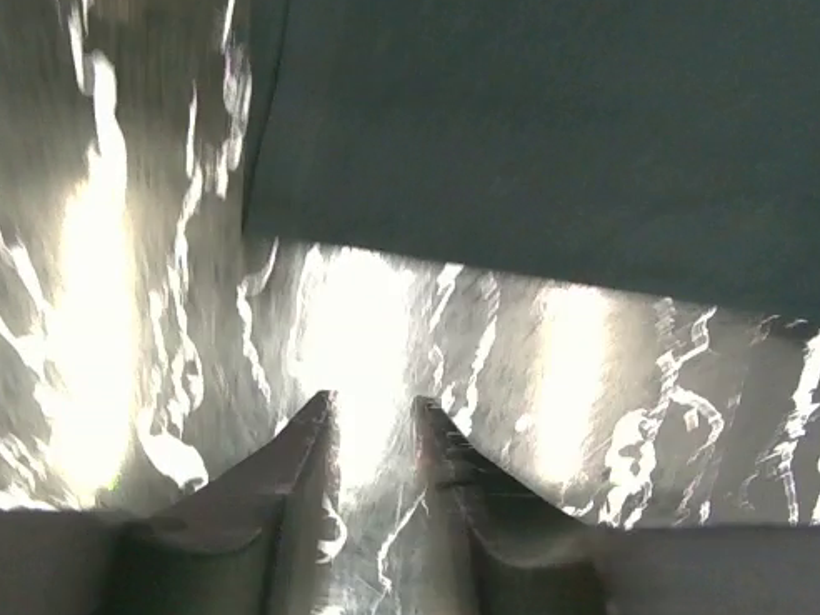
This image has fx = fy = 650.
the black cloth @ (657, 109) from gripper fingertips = 208 millimeters.
